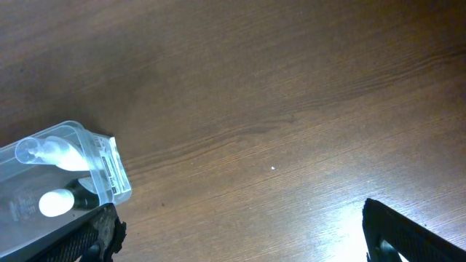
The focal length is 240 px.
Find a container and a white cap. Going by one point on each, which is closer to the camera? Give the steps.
Container: at (28, 180), depth ≈ 40.1 cm
White cap: at (57, 199), depth ≈ 28.4 cm
Comparison: 28.4 < 40.1
Answer: white cap
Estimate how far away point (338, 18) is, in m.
0.408
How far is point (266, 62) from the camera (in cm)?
40.5
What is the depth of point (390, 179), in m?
0.374
